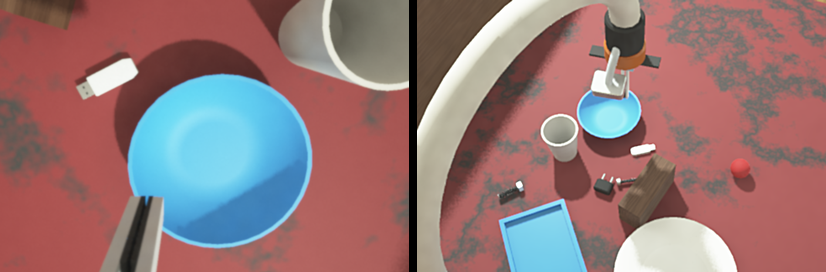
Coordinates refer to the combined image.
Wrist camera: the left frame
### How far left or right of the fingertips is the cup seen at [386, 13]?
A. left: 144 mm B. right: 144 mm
B

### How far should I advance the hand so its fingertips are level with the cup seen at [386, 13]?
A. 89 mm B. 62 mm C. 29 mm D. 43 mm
A

